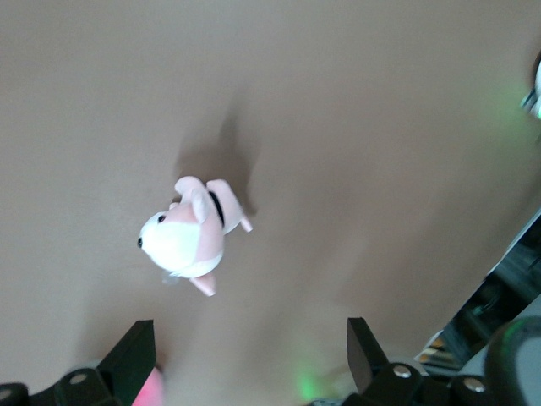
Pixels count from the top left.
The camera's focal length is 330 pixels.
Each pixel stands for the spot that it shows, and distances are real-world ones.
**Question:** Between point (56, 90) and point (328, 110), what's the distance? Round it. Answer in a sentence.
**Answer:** A string stretched from point (56, 90) to point (328, 110) would measure 16 inches.

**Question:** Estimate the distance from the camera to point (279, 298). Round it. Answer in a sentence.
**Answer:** In this image, the depth of point (279, 298) is roughly 28 inches.

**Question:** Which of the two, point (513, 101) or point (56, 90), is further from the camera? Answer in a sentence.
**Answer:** Of point (513, 101) and point (56, 90), the more distant from the viewpoint is point (513, 101).

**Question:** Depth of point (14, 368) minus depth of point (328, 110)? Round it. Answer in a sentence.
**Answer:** The front-to-back separation from point (328, 110) back to point (14, 368) is 7 inches.

